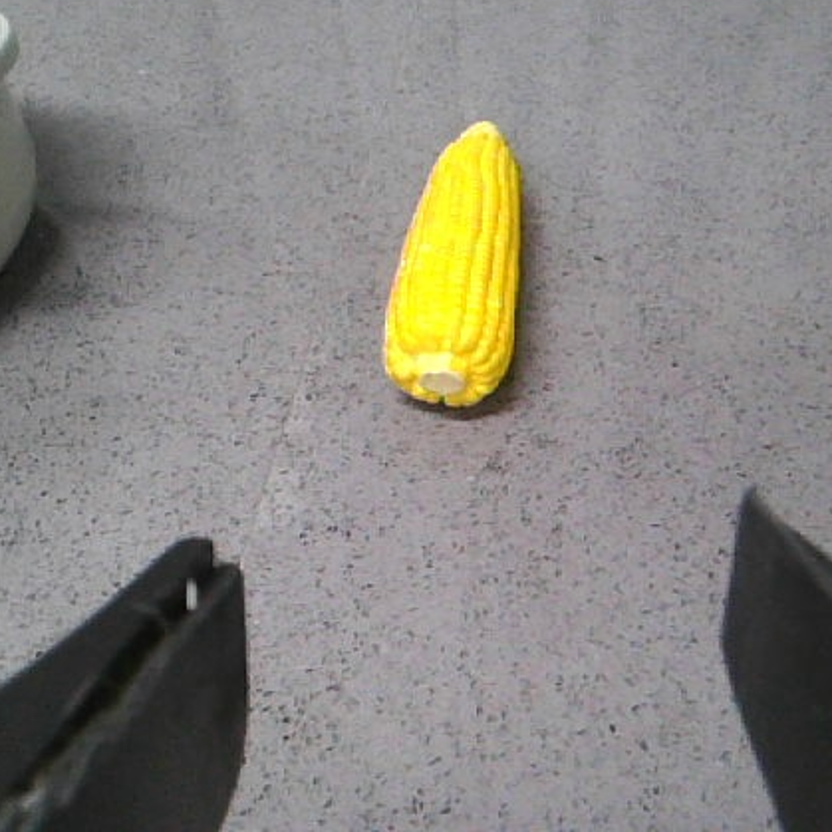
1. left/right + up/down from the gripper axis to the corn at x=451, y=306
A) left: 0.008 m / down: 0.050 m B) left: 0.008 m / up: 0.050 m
A)
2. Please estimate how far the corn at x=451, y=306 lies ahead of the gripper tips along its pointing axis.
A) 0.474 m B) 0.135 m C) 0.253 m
C)
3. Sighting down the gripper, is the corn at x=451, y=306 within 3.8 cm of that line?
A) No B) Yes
A)
